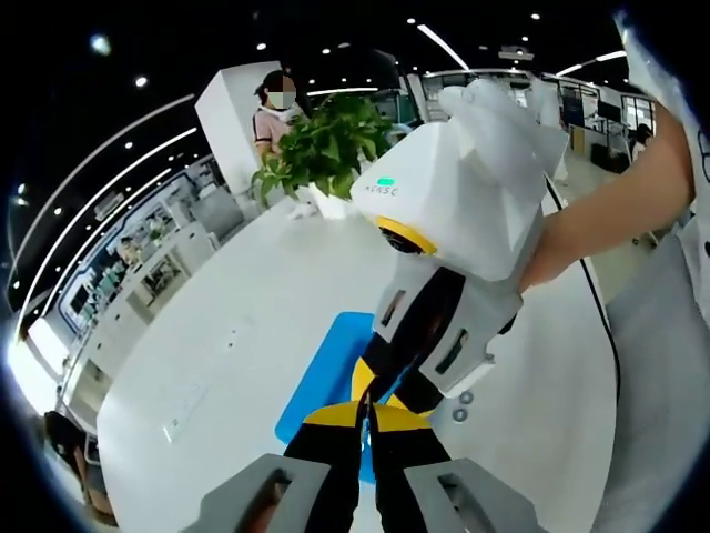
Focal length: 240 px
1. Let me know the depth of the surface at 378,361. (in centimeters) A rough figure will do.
15 cm
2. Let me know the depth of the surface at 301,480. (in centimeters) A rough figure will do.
4 cm
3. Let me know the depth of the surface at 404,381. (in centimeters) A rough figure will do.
13 cm
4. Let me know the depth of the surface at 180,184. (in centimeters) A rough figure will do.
356 cm
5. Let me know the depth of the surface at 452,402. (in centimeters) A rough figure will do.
22 cm
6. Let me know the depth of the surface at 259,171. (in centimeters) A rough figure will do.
53 cm
